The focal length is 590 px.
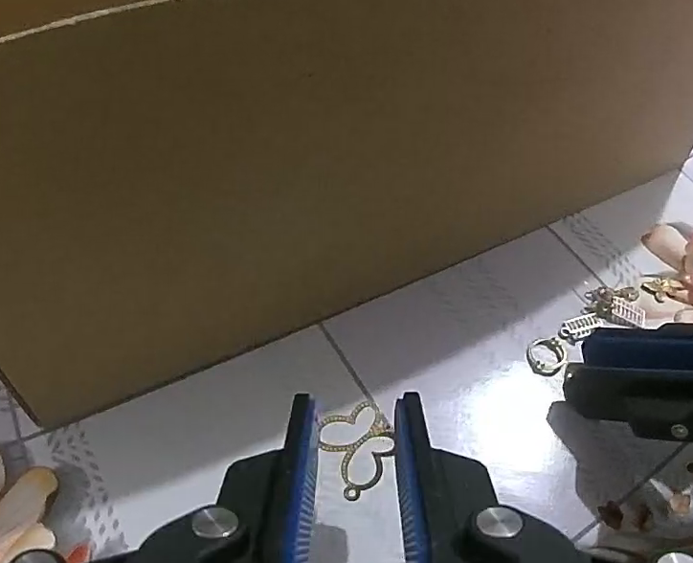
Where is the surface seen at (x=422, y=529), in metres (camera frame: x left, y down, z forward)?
(-0.011, 0.036, 0.080)

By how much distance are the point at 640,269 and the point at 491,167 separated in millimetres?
91

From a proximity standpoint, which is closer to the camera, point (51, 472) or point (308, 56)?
point (308, 56)

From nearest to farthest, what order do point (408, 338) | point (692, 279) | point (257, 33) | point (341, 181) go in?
point (257, 33) → point (341, 181) → point (408, 338) → point (692, 279)

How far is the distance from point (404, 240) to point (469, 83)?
0.178 ft

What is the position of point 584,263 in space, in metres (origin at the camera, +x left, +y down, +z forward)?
(-0.090, -0.006, 0.209)

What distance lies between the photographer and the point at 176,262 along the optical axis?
0.427 feet

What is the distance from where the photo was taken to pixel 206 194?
11.9 cm

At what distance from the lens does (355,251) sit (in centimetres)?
16.3

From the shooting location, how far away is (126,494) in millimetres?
142

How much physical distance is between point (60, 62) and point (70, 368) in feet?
0.274

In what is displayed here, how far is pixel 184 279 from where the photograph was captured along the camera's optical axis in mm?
135

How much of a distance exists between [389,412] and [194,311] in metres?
0.062

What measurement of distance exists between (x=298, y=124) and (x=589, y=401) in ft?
0.376

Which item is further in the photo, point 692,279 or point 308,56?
point 692,279

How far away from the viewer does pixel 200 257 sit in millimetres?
132

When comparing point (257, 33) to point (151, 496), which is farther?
point (151, 496)

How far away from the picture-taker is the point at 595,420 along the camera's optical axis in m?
0.167

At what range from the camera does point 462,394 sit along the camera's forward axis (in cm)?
17.1

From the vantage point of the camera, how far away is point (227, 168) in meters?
0.117

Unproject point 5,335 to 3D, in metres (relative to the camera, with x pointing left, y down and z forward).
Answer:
(0.078, 0.013, 0.117)

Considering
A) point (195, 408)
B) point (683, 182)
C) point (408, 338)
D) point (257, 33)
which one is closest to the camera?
point (257, 33)

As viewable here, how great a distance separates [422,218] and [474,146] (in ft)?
0.086
